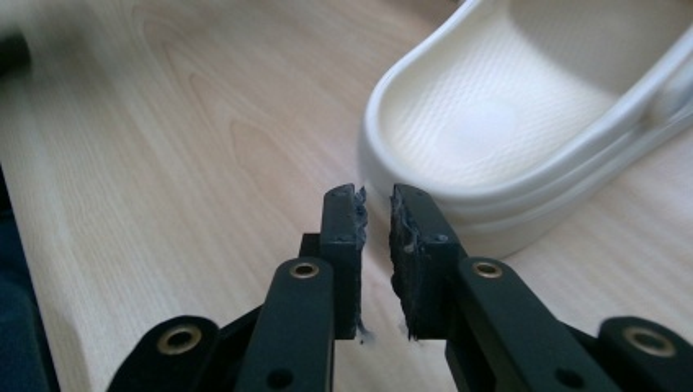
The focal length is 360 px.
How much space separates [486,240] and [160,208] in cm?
16.0

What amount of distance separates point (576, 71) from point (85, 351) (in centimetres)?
27.4

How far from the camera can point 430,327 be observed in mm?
78

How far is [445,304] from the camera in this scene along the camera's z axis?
76mm

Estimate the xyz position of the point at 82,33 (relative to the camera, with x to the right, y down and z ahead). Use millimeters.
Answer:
(-212, -130, 283)

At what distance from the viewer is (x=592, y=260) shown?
14.5 centimetres

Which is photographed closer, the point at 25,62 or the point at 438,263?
the point at 438,263

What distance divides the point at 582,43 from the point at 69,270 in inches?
11.48

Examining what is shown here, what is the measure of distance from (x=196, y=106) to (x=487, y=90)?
17.2 centimetres

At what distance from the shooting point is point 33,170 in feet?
0.702

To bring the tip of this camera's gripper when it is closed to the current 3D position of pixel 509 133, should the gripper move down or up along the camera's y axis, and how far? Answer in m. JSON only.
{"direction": "up", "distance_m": 0.037}

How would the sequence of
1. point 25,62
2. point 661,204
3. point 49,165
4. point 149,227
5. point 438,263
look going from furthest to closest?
1. point 25,62
2. point 49,165
3. point 149,227
4. point 661,204
5. point 438,263

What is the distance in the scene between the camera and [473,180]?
0.161m

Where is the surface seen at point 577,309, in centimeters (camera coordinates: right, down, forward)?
(9.0, 4.4, 13.6)

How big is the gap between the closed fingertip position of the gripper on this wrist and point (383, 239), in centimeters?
4.9

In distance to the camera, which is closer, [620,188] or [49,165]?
[620,188]

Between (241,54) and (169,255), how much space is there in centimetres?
14.5

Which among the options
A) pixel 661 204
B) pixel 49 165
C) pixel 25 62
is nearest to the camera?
pixel 661 204

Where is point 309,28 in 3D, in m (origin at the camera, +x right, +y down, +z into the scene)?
(-0.025, -0.117, 0.247)

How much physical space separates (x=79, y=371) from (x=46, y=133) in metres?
0.162

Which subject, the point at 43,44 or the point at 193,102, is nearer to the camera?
the point at 193,102

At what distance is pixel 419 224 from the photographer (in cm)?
8.2

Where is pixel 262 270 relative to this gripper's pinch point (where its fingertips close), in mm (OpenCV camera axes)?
(-47, 27, 49)

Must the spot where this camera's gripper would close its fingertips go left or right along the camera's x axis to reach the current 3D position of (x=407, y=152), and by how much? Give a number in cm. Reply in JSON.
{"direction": "right", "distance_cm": 2.1}

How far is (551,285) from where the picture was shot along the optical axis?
0.142 meters

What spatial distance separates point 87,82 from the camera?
0.820ft

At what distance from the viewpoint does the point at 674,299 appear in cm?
13.3
